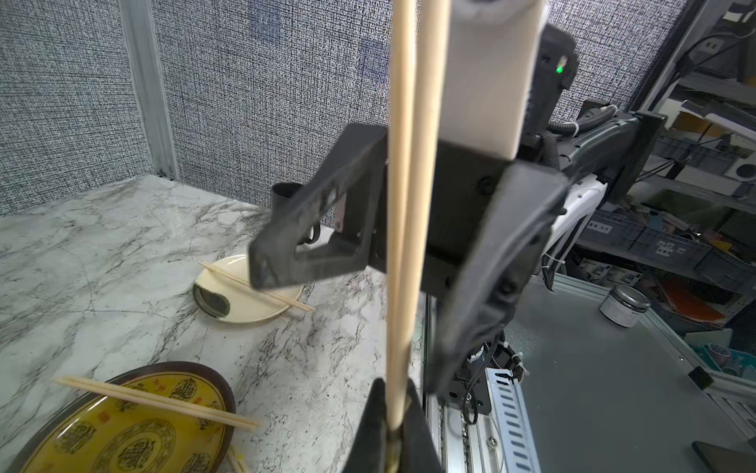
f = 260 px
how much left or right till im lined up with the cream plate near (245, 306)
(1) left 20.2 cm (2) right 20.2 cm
1
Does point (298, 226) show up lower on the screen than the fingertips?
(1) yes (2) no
2
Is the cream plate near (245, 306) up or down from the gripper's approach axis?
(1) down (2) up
1
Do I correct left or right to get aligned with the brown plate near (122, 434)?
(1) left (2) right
1
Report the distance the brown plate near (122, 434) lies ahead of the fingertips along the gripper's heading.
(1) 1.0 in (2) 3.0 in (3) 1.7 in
2
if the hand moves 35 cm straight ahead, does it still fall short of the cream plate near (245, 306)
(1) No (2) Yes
1
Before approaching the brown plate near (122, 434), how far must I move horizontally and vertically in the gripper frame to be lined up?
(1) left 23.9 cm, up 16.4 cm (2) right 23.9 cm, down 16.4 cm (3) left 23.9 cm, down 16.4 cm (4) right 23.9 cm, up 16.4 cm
3
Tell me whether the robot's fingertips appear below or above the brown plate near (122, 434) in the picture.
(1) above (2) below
1
